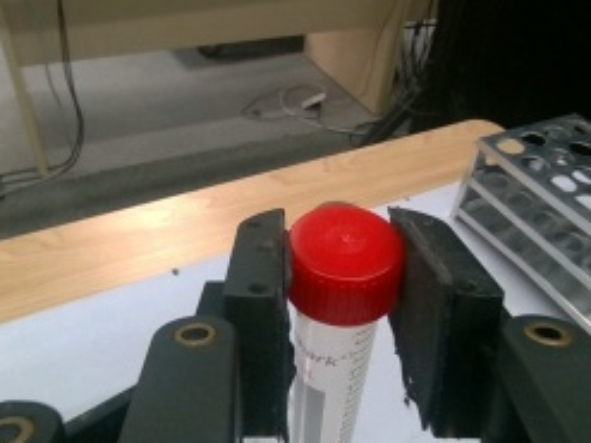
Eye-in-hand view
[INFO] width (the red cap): 0.8 inches
